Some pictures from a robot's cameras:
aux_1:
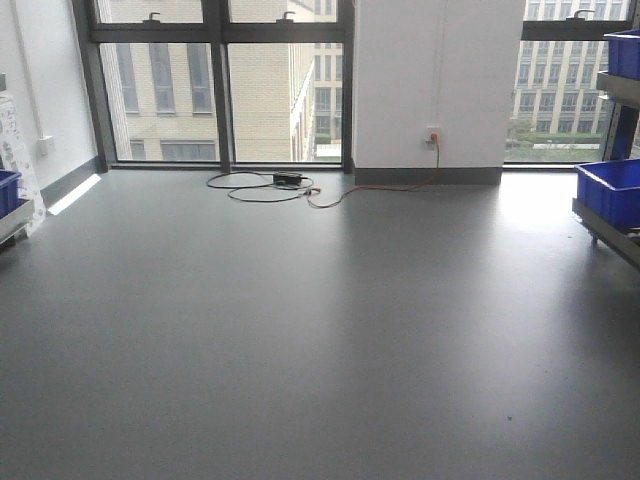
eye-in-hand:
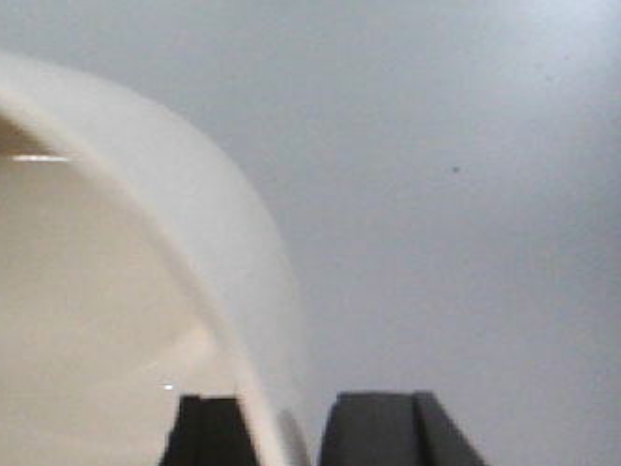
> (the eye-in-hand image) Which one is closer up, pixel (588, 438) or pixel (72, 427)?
pixel (72, 427)
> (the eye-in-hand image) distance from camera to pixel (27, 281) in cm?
15.9
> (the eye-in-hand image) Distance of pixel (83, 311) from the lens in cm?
16.0
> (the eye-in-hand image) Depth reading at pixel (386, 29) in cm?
142.9
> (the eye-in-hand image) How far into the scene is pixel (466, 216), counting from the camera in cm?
127.0
